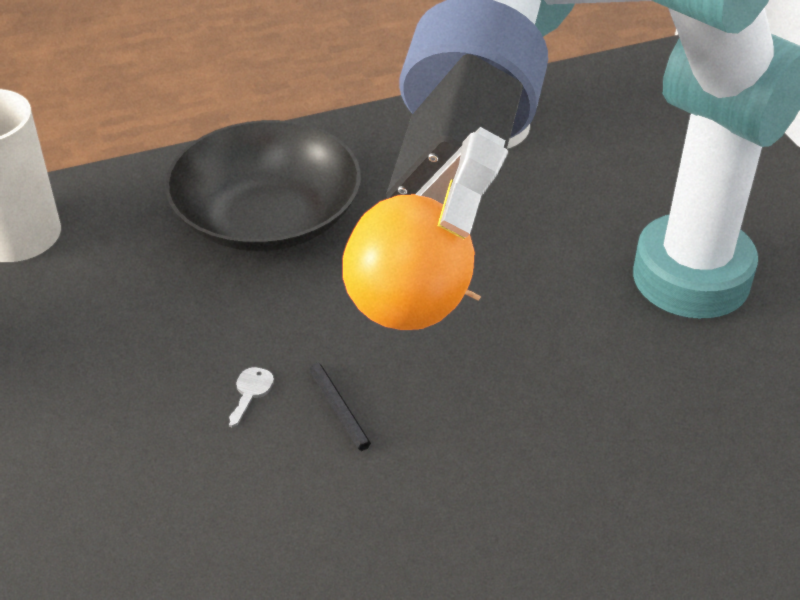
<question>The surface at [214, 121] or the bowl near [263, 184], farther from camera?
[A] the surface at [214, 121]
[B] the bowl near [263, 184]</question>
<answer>[A]</answer>
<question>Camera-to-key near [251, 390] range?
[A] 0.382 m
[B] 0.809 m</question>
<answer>[B]</answer>
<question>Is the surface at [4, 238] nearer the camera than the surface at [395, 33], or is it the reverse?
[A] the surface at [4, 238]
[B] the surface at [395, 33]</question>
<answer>[A]</answer>
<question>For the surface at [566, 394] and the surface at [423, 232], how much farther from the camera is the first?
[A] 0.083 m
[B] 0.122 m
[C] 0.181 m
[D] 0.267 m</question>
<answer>[D]</answer>
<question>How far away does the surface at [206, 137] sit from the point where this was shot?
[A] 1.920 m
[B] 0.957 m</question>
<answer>[B]</answer>
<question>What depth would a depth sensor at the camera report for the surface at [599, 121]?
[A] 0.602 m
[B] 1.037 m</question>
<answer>[B]</answer>
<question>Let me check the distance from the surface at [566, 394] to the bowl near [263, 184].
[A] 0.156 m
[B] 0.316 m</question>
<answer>[B]</answer>
